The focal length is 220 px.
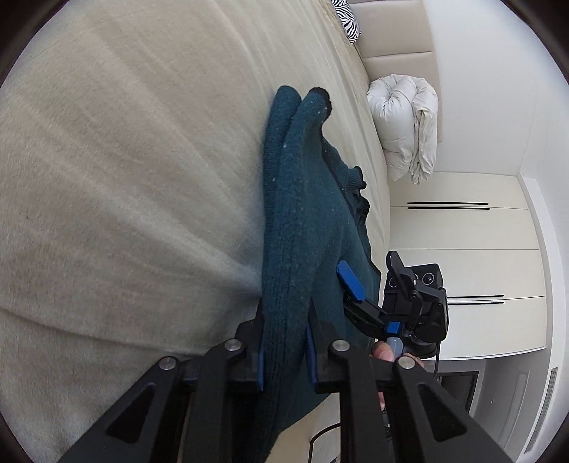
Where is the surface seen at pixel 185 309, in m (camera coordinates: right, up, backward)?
(-0.039, -0.025, -0.078)

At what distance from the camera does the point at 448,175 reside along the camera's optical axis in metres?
1.857

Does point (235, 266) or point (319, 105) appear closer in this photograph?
point (235, 266)

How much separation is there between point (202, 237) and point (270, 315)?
0.047 m

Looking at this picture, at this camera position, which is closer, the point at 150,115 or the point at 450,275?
the point at 150,115

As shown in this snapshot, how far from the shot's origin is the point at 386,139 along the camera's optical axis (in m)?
1.048

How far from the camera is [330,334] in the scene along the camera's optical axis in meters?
0.090

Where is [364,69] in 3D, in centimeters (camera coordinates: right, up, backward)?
(54.9, 120.6, -104.9)

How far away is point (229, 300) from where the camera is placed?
10.1 cm

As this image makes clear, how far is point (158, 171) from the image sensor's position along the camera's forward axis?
6.6cm

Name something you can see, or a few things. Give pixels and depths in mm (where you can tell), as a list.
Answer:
- zebra pillow (346, 21)
- dark teal knitted sweater (302, 221)
- rolled white duvet (405, 120): 898 mm
- bedsheet (124, 177): 54 mm

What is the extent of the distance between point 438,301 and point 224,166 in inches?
9.37

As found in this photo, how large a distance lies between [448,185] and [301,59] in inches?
97.31

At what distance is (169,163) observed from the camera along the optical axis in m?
0.069

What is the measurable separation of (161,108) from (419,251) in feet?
7.007

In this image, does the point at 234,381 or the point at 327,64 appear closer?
the point at 234,381

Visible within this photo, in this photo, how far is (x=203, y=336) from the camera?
0.280 feet

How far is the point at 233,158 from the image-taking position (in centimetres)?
10.1
